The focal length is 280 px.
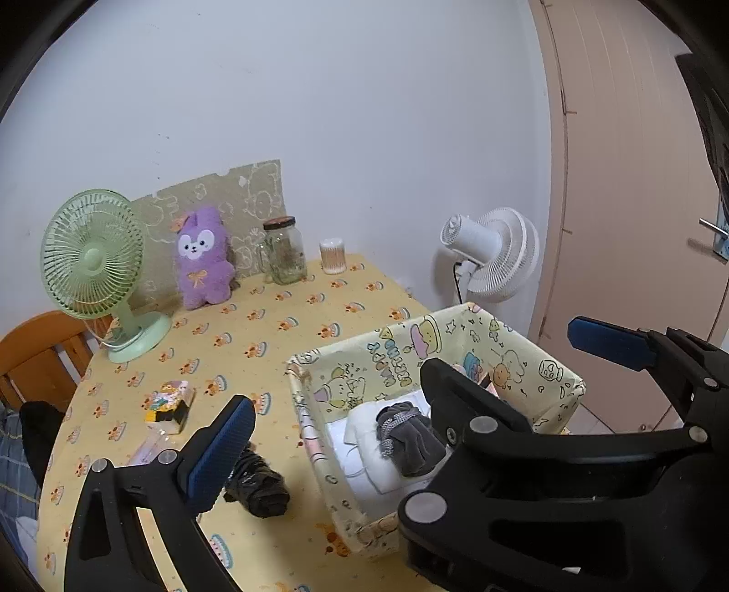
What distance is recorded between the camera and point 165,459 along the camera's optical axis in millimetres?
65

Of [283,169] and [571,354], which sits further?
[571,354]

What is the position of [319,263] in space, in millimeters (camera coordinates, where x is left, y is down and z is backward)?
(123, -140, -698)

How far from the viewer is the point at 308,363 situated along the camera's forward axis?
8.80 inches

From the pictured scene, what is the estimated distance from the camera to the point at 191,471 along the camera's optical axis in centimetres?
6.4

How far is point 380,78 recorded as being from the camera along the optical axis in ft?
1.76

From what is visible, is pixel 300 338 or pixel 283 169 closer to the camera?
pixel 300 338

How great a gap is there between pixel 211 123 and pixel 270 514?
71.9 cm

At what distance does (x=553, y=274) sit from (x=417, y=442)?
1187mm

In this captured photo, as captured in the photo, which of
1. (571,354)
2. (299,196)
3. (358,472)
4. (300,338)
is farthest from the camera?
(571,354)

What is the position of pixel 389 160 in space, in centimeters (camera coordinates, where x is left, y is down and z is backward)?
(-5.8, -42.4, -67.0)

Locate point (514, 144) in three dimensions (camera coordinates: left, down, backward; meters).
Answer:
(-0.536, -0.636, -0.777)

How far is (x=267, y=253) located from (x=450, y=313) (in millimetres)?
440

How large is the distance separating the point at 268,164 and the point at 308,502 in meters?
0.66

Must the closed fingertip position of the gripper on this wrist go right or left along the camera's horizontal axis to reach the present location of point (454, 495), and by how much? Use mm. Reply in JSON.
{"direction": "right", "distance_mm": 18}

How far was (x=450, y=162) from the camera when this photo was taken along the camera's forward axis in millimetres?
734

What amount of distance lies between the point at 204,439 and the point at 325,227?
0.68 meters

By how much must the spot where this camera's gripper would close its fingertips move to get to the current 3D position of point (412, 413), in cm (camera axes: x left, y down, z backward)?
(-3.4, 3.7, -7.2)

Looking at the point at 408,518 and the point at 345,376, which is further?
the point at 345,376

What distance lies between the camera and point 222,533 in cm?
16.6

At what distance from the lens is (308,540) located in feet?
0.56

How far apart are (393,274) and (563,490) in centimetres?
81.9

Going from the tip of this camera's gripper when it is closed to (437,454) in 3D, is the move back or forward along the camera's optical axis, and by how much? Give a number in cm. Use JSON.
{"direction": "forward", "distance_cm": 4.9}

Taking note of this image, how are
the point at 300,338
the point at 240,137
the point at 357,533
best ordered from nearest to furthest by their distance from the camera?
the point at 357,533
the point at 300,338
the point at 240,137

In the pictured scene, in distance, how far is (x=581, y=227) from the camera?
82.2cm

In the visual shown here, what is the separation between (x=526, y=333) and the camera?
1277mm

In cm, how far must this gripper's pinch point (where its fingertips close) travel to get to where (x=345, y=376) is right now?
11.6
